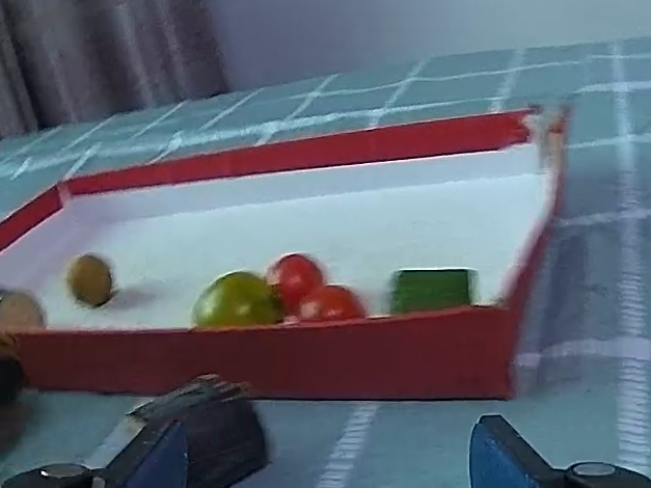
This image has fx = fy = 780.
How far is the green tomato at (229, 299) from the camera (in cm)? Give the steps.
Physical size ≈ 2.9 cm
Edges: (199, 299), (274, 299)
Size in pixels = 274 - 199 = 75 px
Distance = focal length · physical size / size in pixels = 780 · 2.9 / 75 = 30.2 cm
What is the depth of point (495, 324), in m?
0.23
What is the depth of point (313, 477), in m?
0.23
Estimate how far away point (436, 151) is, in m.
0.40
